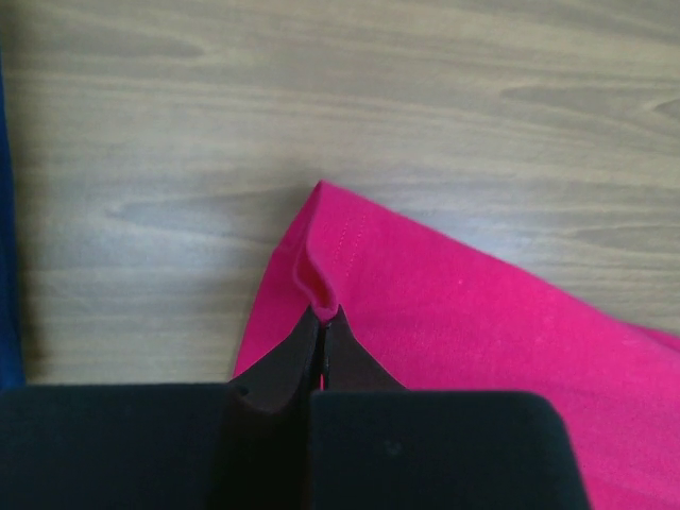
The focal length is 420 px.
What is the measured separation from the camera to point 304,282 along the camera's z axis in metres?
0.183

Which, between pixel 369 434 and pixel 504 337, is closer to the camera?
pixel 369 434

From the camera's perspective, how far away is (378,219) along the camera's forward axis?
19.8 cm

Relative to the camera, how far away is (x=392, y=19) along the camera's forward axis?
19.8 centimetres

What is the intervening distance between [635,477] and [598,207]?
6.27 inches

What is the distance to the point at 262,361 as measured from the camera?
0.302ft

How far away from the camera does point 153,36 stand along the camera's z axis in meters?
0.177

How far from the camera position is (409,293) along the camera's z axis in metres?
0.201

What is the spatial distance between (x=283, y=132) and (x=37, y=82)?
0.101m

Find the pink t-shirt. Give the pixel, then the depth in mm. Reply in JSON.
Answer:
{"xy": [447, 308], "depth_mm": 206}

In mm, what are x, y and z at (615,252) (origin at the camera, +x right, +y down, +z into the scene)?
(157, -4, 237)

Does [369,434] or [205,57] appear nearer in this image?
[369,434]

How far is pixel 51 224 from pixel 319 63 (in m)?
0.137

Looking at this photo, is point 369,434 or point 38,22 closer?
point 369,434

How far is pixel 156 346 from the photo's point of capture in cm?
18.8

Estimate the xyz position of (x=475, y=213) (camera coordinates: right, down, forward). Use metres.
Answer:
(0.069, -0.024, 0.216)

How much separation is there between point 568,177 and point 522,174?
1.16 inches

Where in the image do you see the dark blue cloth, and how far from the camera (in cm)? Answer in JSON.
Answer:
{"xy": [5, 213], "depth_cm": 16.4}

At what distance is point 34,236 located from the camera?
0.173 m
